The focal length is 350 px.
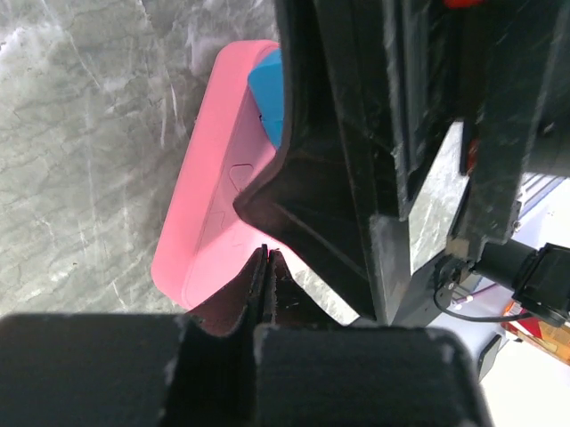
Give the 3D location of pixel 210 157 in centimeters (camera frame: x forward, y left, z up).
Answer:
(16.2, 3.4, 2.7)

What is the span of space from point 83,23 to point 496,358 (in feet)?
3.535

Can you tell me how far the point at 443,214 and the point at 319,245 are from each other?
1.056 ft

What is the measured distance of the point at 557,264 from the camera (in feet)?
1.309

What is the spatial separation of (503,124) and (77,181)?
168 millimetres

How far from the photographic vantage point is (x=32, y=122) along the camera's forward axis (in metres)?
0.143

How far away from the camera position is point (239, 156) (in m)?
0.163

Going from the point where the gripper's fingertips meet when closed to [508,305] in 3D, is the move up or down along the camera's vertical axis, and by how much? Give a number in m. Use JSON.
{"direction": "down", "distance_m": 0.155}

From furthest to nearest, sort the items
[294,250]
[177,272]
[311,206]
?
[177,272] > [294,250] > [311,206]

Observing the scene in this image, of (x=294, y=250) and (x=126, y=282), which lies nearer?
(x=294, y=250)

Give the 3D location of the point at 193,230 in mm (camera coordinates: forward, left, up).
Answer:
(162, 42, -7)

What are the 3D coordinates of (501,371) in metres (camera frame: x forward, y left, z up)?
(0.880, -0.557, -0.398)

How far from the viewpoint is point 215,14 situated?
6.65 inches

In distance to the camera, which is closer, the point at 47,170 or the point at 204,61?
the point at 47,170

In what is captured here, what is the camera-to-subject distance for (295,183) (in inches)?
4.26

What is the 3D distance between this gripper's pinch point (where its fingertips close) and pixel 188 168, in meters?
0.061

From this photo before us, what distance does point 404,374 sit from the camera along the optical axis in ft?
0.102

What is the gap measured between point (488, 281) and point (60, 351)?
0.659m

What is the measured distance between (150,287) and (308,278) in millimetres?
133

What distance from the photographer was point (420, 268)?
416 mm

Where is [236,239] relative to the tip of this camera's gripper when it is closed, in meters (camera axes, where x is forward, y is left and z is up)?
(0.027, 0.018, 0.006)

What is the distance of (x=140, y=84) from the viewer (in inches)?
6.36

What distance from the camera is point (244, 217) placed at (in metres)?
0.145

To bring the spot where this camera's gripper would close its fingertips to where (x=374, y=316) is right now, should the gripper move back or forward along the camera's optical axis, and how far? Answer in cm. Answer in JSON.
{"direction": "back", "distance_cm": 3.7}

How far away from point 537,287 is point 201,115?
1.412 ft

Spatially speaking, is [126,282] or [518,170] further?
[126,282]

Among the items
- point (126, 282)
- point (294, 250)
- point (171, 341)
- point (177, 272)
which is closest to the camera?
point (171, 341)
